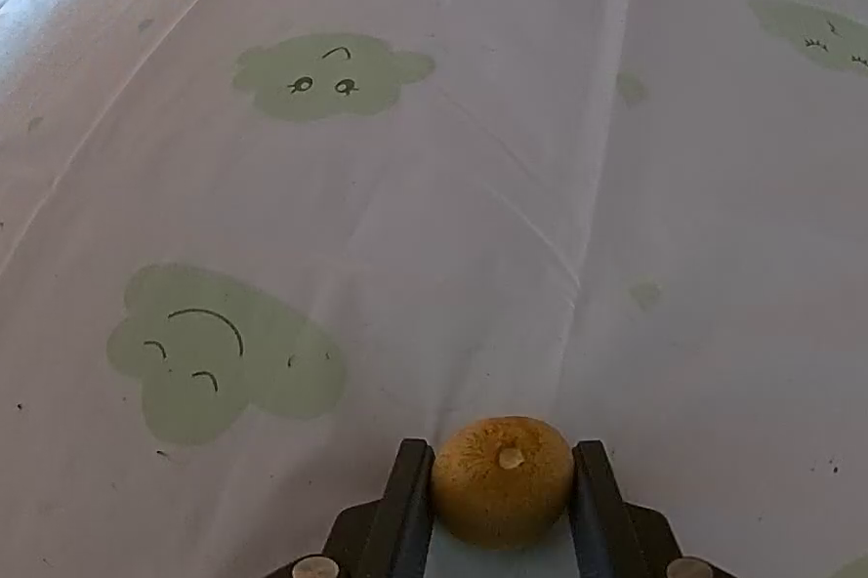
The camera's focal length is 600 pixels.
<question>How far is the white tablecloth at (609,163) from me, looking through this camera?
A) 16.1 centimeters
B) 5.4 centimeters
C) 9.3 centimeters
D) 3.1 centimeters</question>
<answer>A) 16.1 centimeters</answer>
<question>Let's figure out how wide the small tan round fruit is.
A) 3.7 centimeters
B) 2.6 centimeters</question>
<answer>B) 2.6 centimeters</answer>
<question>How far is the small tan round fruit from where the picture was taken?
A) 20.6 centimeters
B) 10.2 centimeters</question>
<answer>B) 10.2 centimeters</answer>
